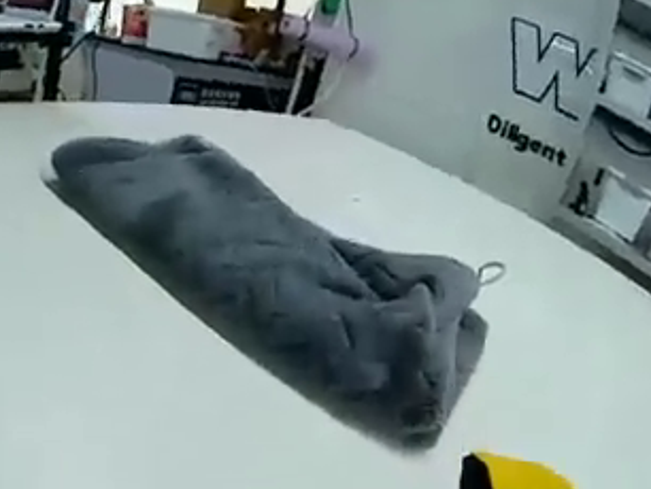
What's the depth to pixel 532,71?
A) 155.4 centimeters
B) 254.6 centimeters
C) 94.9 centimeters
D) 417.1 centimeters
B)
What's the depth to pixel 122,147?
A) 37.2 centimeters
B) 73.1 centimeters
A)
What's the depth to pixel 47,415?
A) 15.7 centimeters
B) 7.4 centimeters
A)
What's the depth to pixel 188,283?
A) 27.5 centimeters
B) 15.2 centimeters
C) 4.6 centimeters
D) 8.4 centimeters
A)
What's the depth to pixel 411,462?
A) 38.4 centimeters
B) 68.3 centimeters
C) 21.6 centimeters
C)
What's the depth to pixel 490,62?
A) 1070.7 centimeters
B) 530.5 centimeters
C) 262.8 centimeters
C)
